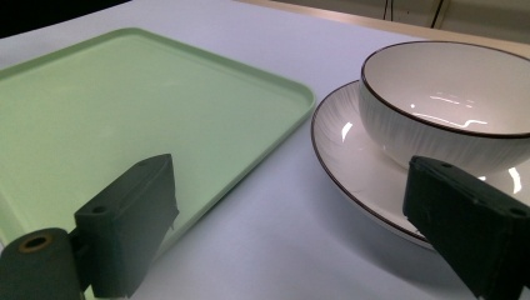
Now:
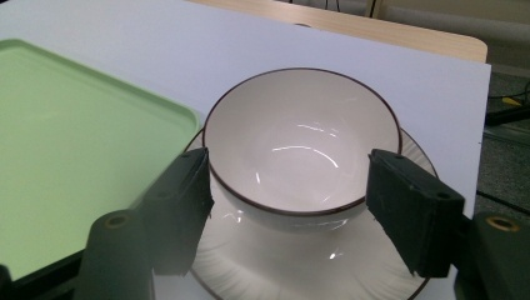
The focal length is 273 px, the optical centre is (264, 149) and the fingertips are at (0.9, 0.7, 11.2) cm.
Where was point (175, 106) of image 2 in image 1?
[286, 82]
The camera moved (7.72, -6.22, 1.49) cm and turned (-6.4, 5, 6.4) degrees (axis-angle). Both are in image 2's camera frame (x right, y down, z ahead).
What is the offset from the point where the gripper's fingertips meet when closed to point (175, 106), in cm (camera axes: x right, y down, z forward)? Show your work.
Match in image 1: (286, 82)
Lens distortion: small
Corrected for the turn = (286, 82) rotated by (6.4, -5, -6.4) degrees = (253, 48)
Parallax in x = 253 - 175 = 78 px
Pixels from centre = 253 - 264 = -11 px
Depth = (focal length * move right - pixels from centre * move ahead) / parallax = (273 * 7.72 - (-11) * 1.49) / 78 = (2107.56 - (-16.39)) / 78 = 2123.95 / 78 = 27.2 cm
Right of the camera = (x - centre x) * depth / focal length = (175 - 264) * 27.2 / 273 = -8.9 cm
Down from the camera = (y - centre y) * depth / focal length = (106 - 149) * 27.2 / 273 = -4.3 cm
From the fingertips = (right, down, depth) - fingertips = (-8.9, -4.3, 27.2) - (0.9, 0.7, 11.2) = (-9.8, -5.0, 16.0) cm
Between the fingers? no
